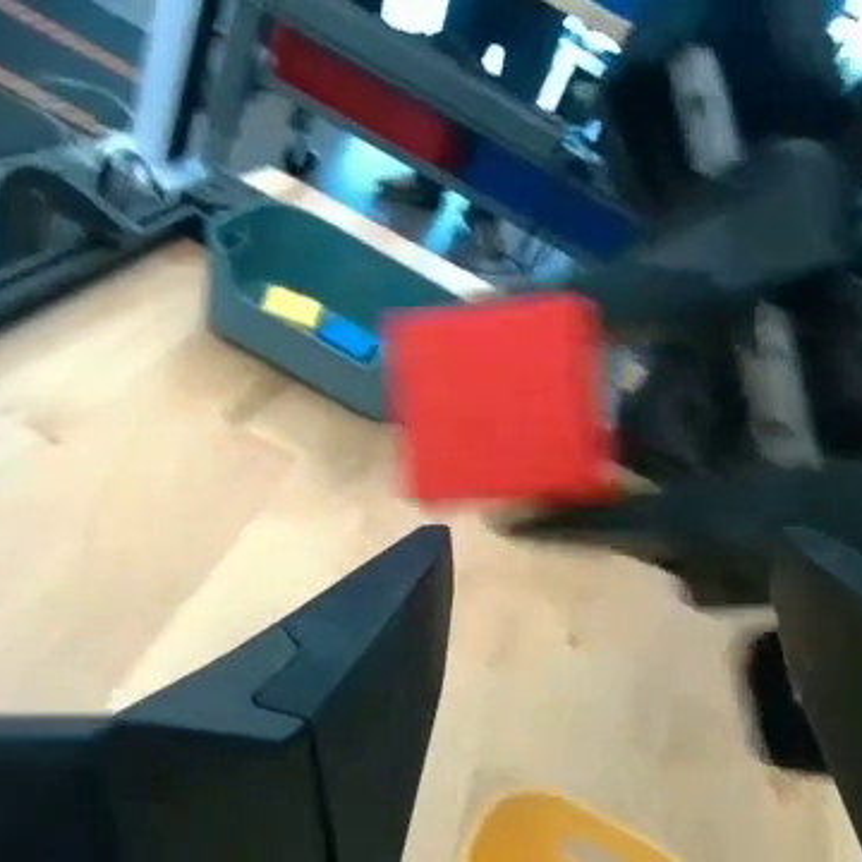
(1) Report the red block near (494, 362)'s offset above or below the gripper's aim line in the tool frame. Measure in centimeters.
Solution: 2.6 up
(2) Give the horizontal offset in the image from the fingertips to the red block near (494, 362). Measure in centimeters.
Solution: 1.7 left
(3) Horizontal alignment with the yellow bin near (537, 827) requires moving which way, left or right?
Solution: left
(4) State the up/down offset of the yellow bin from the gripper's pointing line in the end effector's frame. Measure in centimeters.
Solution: 16.1 down
